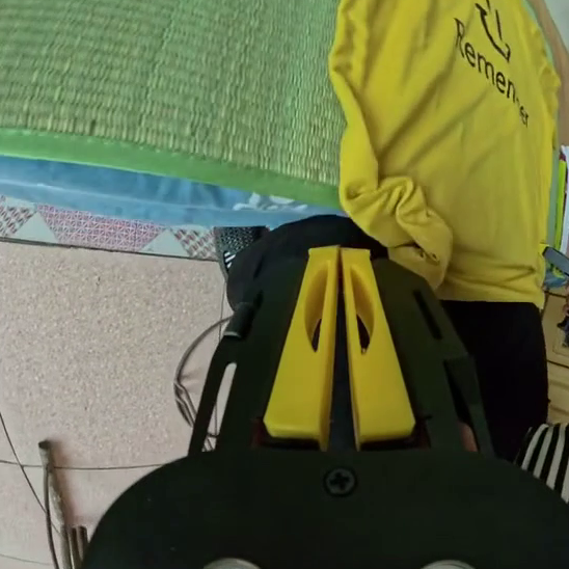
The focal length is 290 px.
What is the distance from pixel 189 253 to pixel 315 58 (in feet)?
1.59

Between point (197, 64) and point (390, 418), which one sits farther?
point (197, 64)

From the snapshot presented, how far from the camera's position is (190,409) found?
65.3cm

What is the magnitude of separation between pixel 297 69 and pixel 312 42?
23 millimetres

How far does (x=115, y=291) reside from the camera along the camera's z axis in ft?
1.72

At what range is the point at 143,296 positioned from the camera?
551mm

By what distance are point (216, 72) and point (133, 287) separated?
0.51m

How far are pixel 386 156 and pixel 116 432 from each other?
757 millimetres

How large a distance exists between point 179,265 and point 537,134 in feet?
2.20

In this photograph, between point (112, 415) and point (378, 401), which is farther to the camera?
point (112, 415)

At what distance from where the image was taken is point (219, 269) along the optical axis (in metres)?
0.60

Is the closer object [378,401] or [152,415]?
[378,401]

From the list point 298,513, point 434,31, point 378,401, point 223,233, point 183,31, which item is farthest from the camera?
point 223,233

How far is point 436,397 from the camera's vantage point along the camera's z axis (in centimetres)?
6.3

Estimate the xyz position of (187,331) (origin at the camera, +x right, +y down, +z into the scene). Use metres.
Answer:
(-0.207, 0.100, 0.606)

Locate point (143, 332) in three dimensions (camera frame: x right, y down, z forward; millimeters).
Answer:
(-290, 100, 567)

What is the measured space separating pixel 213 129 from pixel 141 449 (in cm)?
76.4

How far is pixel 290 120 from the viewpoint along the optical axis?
0.13 meters

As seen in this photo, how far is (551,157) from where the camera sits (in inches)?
12.72

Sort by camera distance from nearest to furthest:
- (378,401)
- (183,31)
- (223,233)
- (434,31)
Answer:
1. (378,401)
2. (183,31)
3. (434,31)
4. (223,233)

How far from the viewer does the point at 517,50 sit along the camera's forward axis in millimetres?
238

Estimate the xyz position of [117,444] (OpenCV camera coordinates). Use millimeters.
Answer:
(-414, 382, 593)

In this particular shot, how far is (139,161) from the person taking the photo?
0.11 meters
